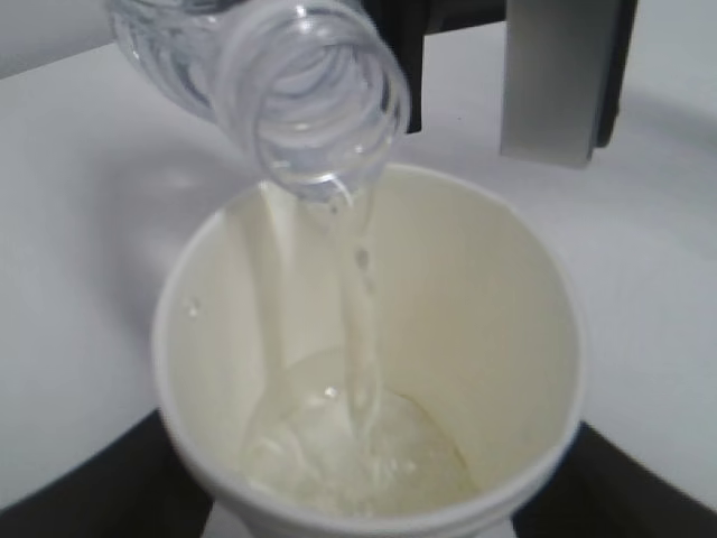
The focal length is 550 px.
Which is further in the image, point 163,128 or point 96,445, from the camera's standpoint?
point 163,128

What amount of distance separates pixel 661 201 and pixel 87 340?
0.913 ft

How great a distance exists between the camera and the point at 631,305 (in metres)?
0.23

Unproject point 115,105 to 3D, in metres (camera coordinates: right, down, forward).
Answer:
(-0.149, -0.089, 0.342)

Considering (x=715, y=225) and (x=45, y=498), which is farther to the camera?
(x=715, y=225)

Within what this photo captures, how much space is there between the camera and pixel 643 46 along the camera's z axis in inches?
17.30

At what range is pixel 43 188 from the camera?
0.916 ft

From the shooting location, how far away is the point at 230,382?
0.377 ft

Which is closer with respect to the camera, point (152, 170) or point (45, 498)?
point (45, 498)

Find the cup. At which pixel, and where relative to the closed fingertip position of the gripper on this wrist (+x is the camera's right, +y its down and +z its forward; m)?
(471, 291), offset (0.023, -0.022, 0.004)

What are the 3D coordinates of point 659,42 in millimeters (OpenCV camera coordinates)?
(243, -169, 450)

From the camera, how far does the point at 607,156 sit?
12.56 inches

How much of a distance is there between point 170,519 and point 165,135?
0.879ft

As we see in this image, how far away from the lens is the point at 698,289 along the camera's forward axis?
0.793ft

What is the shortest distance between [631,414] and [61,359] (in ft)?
0.67

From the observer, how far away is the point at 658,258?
25.6 centimetres

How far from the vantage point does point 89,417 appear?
0.19 metres

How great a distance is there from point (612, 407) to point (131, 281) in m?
0.19
